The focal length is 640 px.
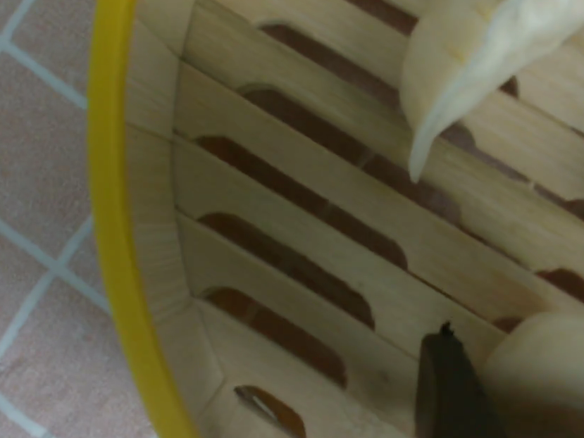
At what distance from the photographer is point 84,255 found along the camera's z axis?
0.169m

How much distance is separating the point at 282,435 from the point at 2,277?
0.088 metres

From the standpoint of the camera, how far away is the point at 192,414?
138mm

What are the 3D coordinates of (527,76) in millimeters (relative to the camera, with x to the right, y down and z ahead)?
(48, -29, 132)

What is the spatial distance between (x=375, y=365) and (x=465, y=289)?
0.026 metres

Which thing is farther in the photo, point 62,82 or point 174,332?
point 62,82

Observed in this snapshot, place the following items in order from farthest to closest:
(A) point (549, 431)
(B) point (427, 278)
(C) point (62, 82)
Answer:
1. (C) point (62, 82)
2. (B) point (427, 278)
3. (A) point (549, 431)

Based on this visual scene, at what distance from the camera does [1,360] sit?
0.566 ft

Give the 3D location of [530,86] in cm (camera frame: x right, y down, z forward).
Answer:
(4.8, -2.7, 13.2)

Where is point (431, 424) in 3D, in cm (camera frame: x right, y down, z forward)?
(1.9, 2.8, 8.7)

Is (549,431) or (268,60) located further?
(268,60)

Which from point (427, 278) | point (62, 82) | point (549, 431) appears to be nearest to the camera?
point (549, 431)

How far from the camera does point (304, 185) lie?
14.8cm

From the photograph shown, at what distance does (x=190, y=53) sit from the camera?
0.148m

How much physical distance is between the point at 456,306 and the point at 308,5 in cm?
7.4

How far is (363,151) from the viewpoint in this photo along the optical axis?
145 millimetres

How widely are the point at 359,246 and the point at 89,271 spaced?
2.94 inches

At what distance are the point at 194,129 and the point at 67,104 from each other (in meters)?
0.041

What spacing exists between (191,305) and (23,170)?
6.5cm

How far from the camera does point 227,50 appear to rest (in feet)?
0.486

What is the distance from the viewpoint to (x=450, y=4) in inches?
4.87

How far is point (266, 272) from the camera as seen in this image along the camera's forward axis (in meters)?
0.146
